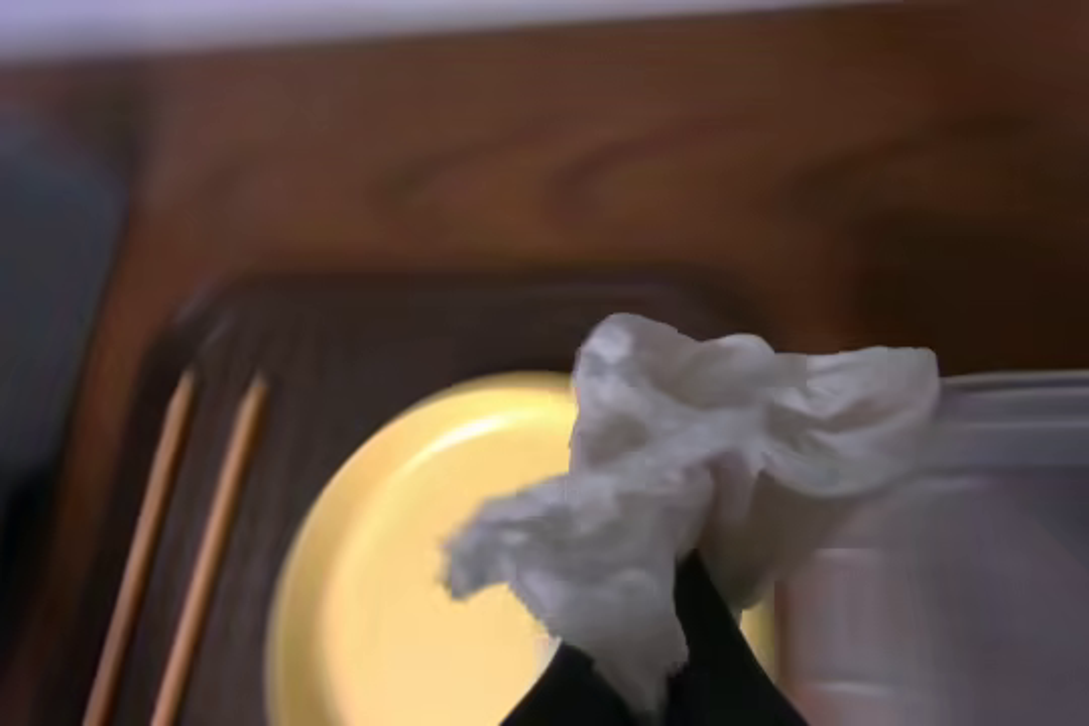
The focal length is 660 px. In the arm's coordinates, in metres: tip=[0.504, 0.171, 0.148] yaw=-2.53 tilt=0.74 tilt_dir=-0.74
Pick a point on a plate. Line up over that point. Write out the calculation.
Plate: pixel (386, 587)
Going straight down, the gripper lands at: (722, 575)
Offset right in the picture: about -0.132 m
Offset up in the picture: about -0.006 m
Picture right, in the arm's axes = (cos(yaw), sin(yaw)) = (cos(-2.53), sin(-2.53)) = (-0.819, -0.574)
Picture up, in the arm's axes = (-sin(yaw), cos(yaw)) = (0.574, -0.819)
Move = offset right * picture right + offset up * picture up = -0.132 * (-0.819, -0.574) + (-0.006) * (0.574, -0.819) = (0.105, 0.081) m
Target = tip + move = (0.504, 0.171) + (0.105, 0.081) = (0.609, 0.252) m
Length of the move = sqrt(0.105^2 + 0.081^2) = 0.133 m
Already lined up (within 0.02 m)? 0.133 >= 0.02, so no
